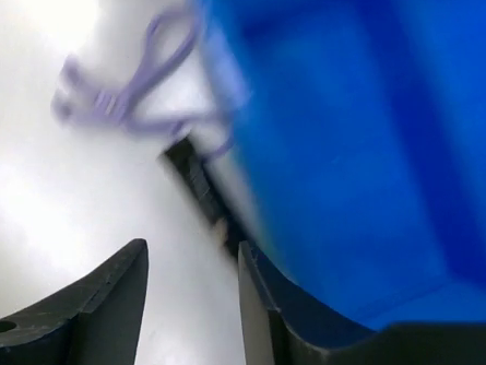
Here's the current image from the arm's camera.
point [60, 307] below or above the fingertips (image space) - Below
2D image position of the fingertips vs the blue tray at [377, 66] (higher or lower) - Lower
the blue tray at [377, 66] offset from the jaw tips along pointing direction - 13.3 centimeters
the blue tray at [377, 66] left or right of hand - Right
